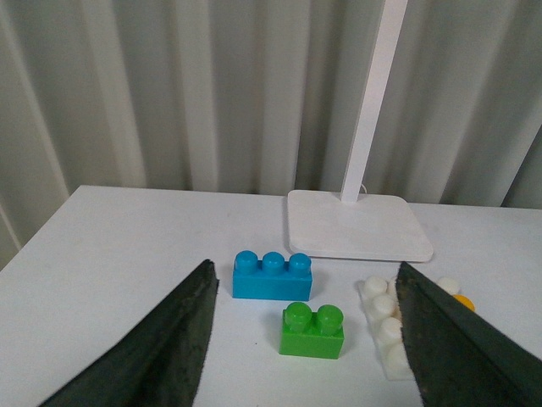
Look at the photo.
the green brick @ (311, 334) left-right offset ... 3.2 cm right.
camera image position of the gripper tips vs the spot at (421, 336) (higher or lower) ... Higher.
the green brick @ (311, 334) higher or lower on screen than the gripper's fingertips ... Lower.
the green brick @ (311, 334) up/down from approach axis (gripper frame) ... 21.9 cm down.
